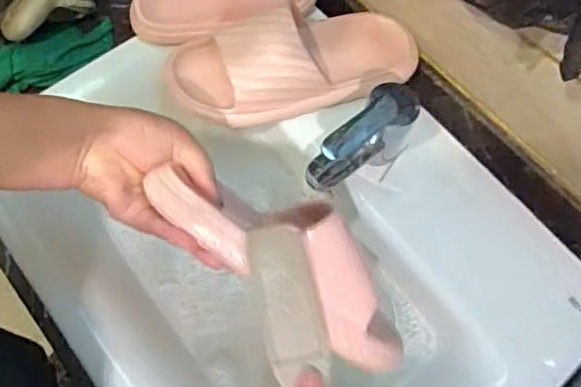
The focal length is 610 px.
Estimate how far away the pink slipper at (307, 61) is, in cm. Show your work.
Edges: (174, 98), (403, 28)
Actual span parallel to the image plane ≈ 25.2 cm
Span in the image = sqrt((403 - 174)^2 + (98 - 28)^2) = 239 px
Distance from the camera = focal length * actual span / span in the image = 610 * 25.2 / 239 = 64.3 cm
